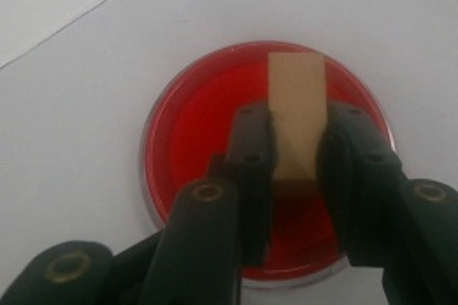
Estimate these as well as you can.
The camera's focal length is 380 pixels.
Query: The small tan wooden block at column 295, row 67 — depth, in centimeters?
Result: 9.7 centimeters
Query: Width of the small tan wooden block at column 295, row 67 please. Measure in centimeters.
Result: 1.3 centimeters
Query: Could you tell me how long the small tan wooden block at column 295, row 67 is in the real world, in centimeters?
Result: 3.2 centimeters
